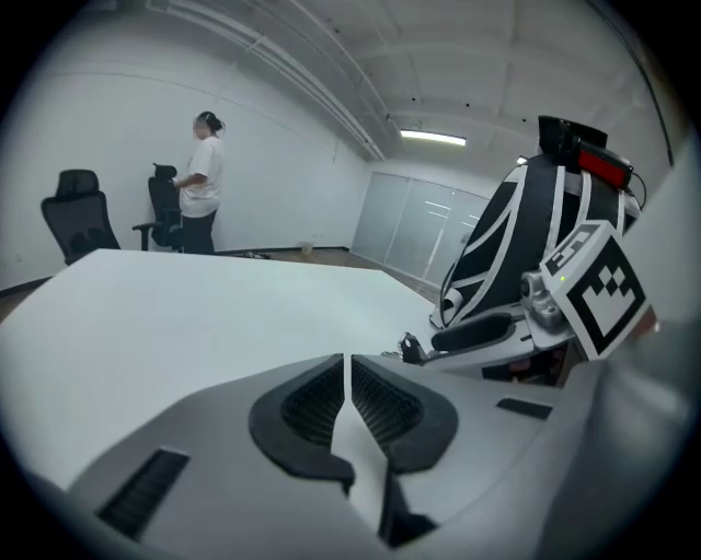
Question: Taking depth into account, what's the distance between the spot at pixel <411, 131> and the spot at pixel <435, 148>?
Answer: Approx. 1.48 m

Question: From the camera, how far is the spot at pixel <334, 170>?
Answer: Approx. 3.41 m

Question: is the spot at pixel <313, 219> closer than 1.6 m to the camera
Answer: No

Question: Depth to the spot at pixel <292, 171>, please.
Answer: Approx. 2.58 m

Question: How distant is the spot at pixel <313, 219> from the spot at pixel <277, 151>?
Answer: Approx. 1.62 m

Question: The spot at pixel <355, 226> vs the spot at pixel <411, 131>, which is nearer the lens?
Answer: The spot at pixel <411, 131>

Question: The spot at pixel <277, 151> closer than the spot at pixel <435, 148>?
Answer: Yes

